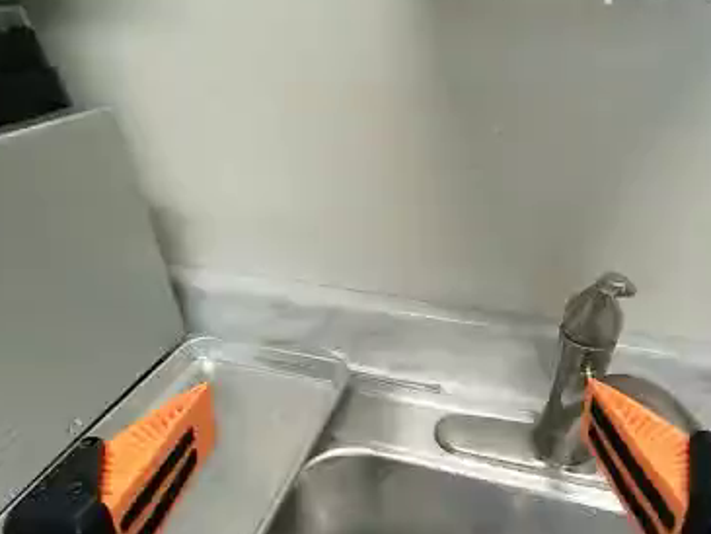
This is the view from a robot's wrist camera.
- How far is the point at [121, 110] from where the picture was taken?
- 58.0 cm
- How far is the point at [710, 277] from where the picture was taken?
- 43.5 cm
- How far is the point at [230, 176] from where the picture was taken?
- 57.3 cm
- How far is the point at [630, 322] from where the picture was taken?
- 48.5 cm
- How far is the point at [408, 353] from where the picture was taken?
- 57.2 cm
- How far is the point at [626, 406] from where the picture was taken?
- 14.5 cm
